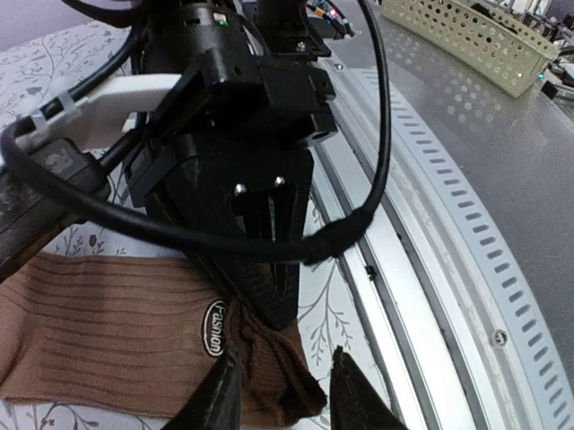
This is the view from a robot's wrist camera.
1. Left or right: which way must the jaws travel to line up with the oval label seen at (x=213, y=339)? Tell me briefly.
Left for the oval label seen at (x=213, y=339).
2. How far is the oval label seen at (x=213, y=339) beyond where the jaws currently end, along the gripper axis? Tell me briefly.
About 2.7 cm.
